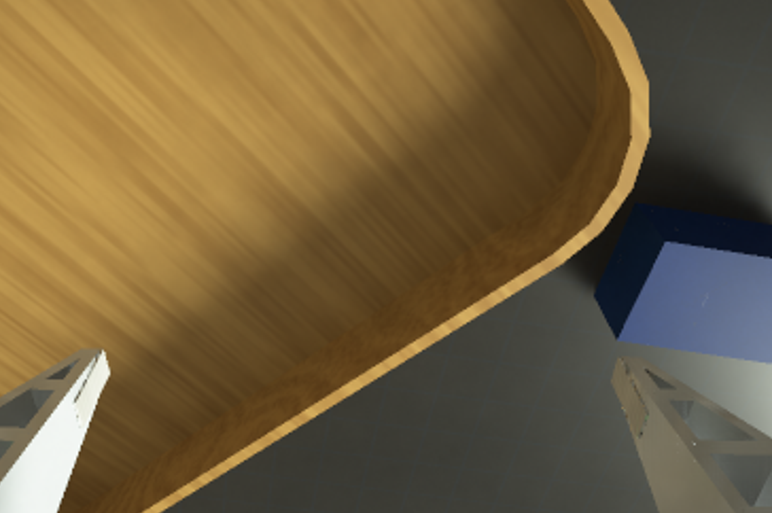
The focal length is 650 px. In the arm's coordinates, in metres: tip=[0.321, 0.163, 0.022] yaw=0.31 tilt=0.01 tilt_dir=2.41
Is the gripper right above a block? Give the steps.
Block: pixel (709, 282)
Spot straight below the gripper: (359, 249)
Offset right in the image ≈ 0.083 m
Offset up in the image ≈ 0.002 m
Image right, in the arm's axes = (cos(yaw), sin(yaw)) = (cos(0.31), sin(0.31)) = (0.952, 0.305)
Image up, in the arm's axes = (-sin(yaw), cos(yaw)) = (-0.305, 0.952)
Move = offset right × image right + offset up × image up = 0.083 × (0.952, 0.305) + 0.002 × (-0.305, 0.952) = (0.078, 0.027) m
New position = tip + move = (0.321, 0.163) + (0.078, 0.027) = (0.399, 0.190) m
Length of the move = √(0.078² + 0.027²) = 0.083 m
Lined up (within 0.02 m)? 0.083 ≥ 0.02, so no
